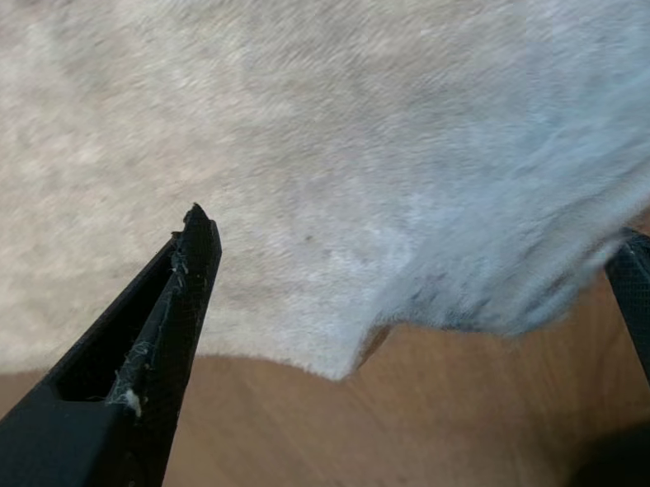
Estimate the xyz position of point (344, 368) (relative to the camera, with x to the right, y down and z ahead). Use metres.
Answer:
(0.019, 0.121, 0.511)

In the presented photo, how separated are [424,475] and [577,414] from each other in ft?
0.692

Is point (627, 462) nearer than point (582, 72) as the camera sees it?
No

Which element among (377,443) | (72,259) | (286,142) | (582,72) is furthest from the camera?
(377,443)

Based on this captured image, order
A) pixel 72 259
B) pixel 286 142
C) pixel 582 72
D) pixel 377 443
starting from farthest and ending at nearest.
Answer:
pixel 377 443, pixel 72 259, pixel 286 142, pixel 582 72

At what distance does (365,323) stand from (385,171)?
152mm

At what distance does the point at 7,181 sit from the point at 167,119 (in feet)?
0.499

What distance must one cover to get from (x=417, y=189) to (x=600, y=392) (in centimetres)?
28.6

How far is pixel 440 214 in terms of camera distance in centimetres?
35.8

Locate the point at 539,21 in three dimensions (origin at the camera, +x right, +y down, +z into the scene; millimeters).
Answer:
(111, -114, 273)

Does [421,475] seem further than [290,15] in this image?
Yes

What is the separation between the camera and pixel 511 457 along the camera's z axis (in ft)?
1.861

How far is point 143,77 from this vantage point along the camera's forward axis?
0.345 m

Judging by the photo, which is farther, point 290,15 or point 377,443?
point 377,443

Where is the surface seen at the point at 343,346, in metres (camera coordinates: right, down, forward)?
(0.017, 0.094, 0.483)

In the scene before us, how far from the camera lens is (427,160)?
1.116 ft

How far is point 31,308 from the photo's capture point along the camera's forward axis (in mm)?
520

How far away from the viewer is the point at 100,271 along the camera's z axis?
18.51 inches

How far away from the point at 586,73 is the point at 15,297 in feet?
1.654

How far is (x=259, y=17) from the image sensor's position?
30.9 centimetres

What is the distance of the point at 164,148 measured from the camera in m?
0.377

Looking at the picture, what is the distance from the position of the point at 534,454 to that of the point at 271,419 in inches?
11.48

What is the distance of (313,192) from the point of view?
0.378 m
